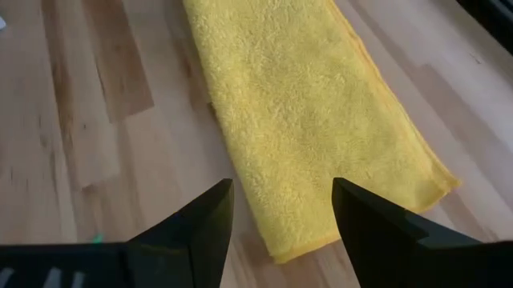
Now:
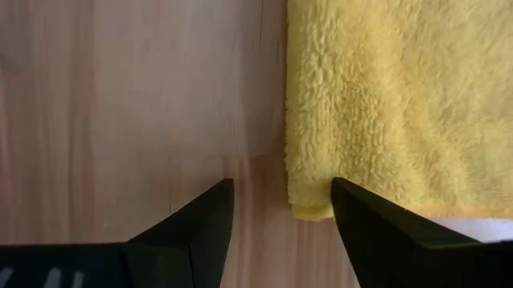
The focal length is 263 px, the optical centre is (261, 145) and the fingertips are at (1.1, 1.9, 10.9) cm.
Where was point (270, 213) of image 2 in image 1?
[262, 267]
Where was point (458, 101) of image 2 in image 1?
[343, 160]
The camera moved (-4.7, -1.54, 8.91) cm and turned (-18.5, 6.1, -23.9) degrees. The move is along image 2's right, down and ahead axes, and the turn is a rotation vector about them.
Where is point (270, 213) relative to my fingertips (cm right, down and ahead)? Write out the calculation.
Same point in image 1: (262, 267)
Lens distortion: small
Corrected for the turn = (262, 267) rotated by (18.5, -6.1, 23.9) degrees = (206, 163)
Parallax in x = 206 - 270 = -64 px
Pixels from centre = 206 - 261 = -55 px
Depth = (focal length * move right - pixels from centre * move ahead) / parallax = (263 * (-4.7) - (-55) * 8.91) / (-64) = (-1236.1 - (-490.05)) / (-64) = -746.05 / (-64) = 11.7 cm
Right of the camera = (x - centre x) * depth / focal length = (270 - 261) * 11.7 / 263 = 0.4 cm
Down from the camera = (y - centre y) * depth / focal length = (213 - 145) * 11.7 / 263 = 3.0 cm
Offset = (right, down, depth) - fingertips = (0.4, 3.0, 11.7) - (1.1, 1.9, 10.9) = (-0.7, 1.1, 0.8) cm
Between the fingers? maybe
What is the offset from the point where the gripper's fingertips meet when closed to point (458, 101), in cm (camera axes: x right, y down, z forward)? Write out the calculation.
Same point in image 1: (343, 160)
Lens distortion: small
Corrected for the turn = (343, 160) rotated by (18.5, -6.1, 23.9) degrees = (319, 103)
Parallax in x = 319 - 458 = -139 px
Pixels from centre = 319 - 261 = 58 px
Depth = (focal length * move right - pixels from centre * move ahead) / parallax = (263 * (-4.7) - 58 * 8.91) / (-139) = (-1236.1 - 516.78) / (-139) = -1752.88 / (-139) = 12.6 cm
Right of the camera ~ 9.6 cm
Down from the camera ~ -2.2 cm
Offset = (right, down, depth) - fingertips = (9.6, -2.2, 12.6) - (1.1, 1.9, 10.9) = (8.5, -4.1, 1.7) cm
Between the fingers? no
